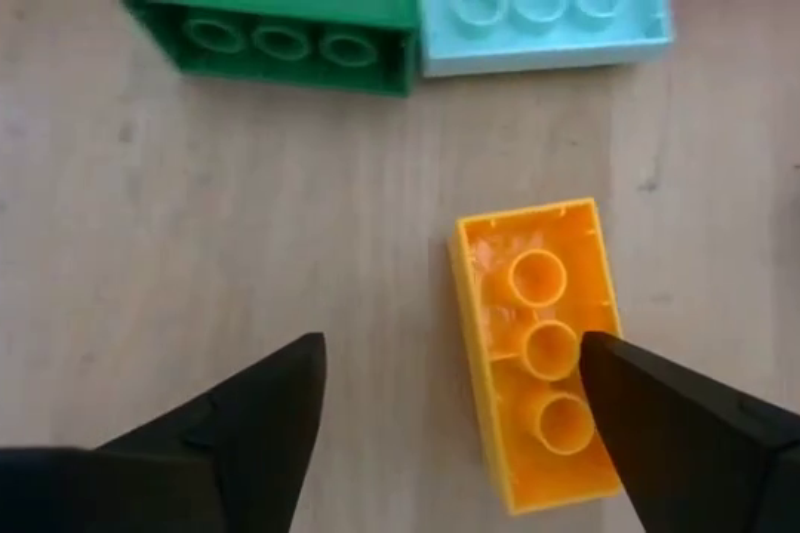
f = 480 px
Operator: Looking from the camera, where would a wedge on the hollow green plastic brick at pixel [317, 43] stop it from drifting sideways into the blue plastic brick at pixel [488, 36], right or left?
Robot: right
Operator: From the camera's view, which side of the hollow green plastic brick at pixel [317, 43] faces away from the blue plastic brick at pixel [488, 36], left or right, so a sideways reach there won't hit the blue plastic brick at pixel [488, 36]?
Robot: left
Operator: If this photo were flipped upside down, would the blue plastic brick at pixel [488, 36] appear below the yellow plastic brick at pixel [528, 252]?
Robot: yes
